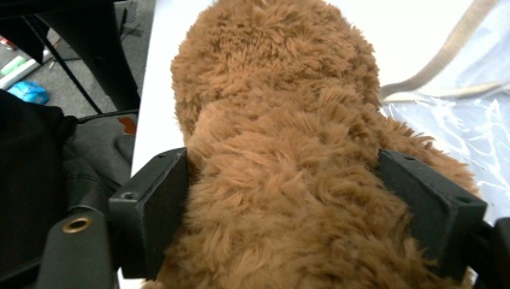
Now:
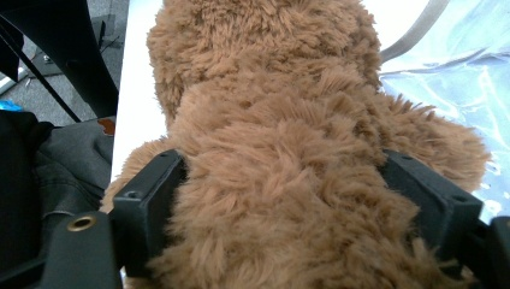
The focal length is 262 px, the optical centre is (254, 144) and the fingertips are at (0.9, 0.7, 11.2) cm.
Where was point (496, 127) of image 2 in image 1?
[497, 163]
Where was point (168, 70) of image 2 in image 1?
[189, 91]
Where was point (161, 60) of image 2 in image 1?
[183, 82]
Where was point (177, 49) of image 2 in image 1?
[197, 73]
